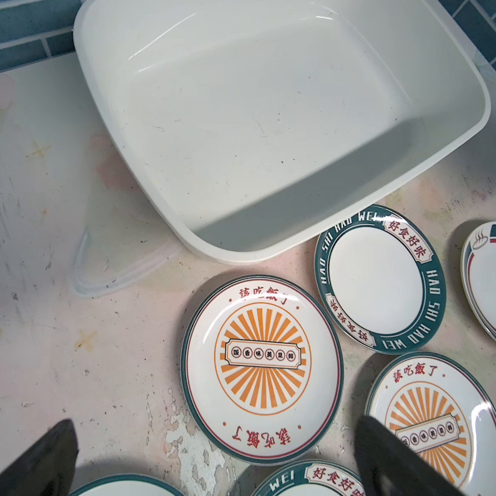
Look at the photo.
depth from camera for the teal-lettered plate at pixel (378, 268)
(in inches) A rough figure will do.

15 inches

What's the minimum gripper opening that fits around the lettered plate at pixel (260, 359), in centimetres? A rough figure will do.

18 centimetres

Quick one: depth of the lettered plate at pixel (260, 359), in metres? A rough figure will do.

0.31 metres

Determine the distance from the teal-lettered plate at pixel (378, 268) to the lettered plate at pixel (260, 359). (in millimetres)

198 millimetres

